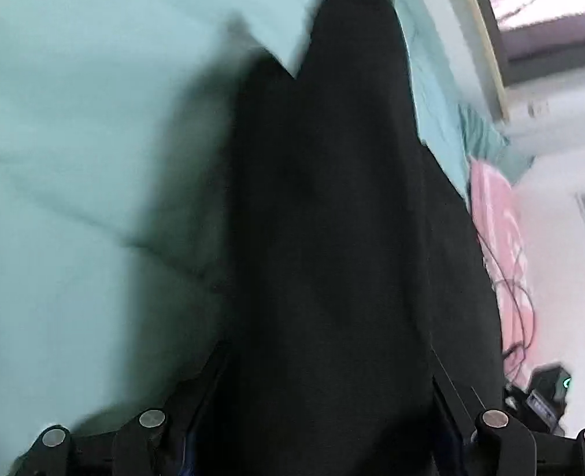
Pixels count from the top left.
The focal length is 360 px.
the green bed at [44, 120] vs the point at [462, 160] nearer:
The green bed at [44, 120].
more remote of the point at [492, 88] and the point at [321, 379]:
The point at [492, 88].
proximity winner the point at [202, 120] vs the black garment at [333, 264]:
The black garment at [333, 264].
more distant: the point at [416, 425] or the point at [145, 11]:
The point at [145, 11].
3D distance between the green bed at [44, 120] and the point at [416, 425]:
13.8 centimetres.
